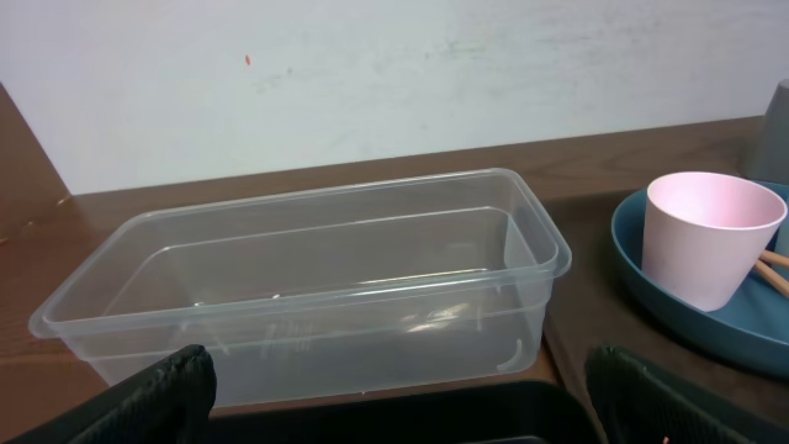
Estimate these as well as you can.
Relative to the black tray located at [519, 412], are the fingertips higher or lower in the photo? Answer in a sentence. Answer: In the photo, the fingertips appear higher than the black tray located at [519, 412].
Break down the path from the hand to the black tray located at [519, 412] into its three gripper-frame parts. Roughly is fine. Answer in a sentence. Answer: From the current fingertip position, the black tray located at [519, 412] is reached by moving 71 mm to the right, 128 mm down and 88 mm forward.
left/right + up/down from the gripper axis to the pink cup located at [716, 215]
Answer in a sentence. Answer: To line the gripper up with the pink cup located at [716, 215] in its own frame, it should move 229 mm to the right and 48 mm down.
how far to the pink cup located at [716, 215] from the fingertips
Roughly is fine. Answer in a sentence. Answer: The separation between the fingertips and the pink cup located at [716, 215] measures 299 mm.
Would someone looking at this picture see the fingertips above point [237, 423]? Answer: Yes.
